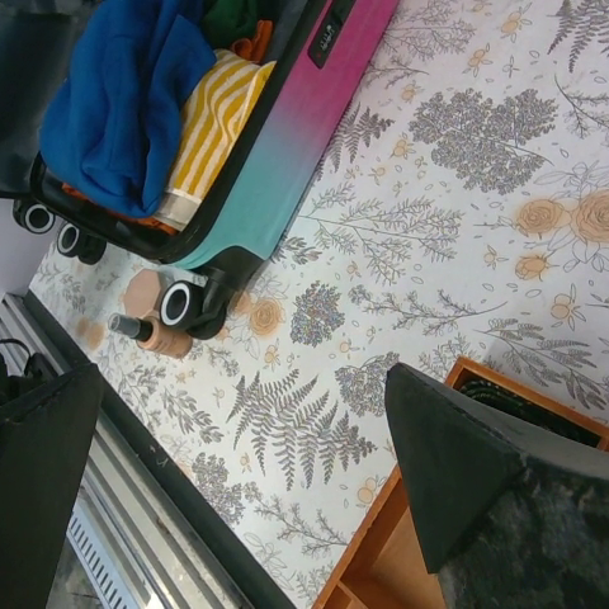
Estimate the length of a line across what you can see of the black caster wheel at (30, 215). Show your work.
Actual size ≈ 6.9 cm
Edges: (12, 206), (52, 226)
Apparent size = √((52 − 12)² + (226 − 206)²) = 45 px
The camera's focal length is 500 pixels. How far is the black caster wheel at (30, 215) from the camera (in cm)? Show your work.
Depth = focal length × actual size / apparent size = 500 × 6.9 / 45 = 76.7 cm
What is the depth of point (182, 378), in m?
0.552
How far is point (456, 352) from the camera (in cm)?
37.2
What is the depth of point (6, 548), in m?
0.091
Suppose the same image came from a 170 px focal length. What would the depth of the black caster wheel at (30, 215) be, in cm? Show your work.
Depth = focal length × actual size / apparent size = 170 × 6.9 / 45 = 26.1 cm
